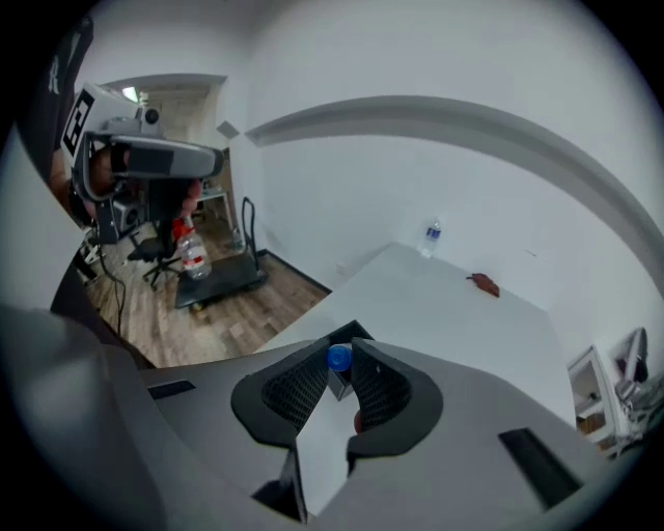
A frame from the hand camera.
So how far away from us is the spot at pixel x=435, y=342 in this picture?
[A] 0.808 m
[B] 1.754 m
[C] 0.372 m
C
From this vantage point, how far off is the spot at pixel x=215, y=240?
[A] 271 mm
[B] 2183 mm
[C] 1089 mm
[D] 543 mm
B
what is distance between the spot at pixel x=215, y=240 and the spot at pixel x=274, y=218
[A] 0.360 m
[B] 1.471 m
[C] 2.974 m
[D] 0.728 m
B
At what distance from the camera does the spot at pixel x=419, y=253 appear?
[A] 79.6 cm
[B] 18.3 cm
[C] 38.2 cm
A
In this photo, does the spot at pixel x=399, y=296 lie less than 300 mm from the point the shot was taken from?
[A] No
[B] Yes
A
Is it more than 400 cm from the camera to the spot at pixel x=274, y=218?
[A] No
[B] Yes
A
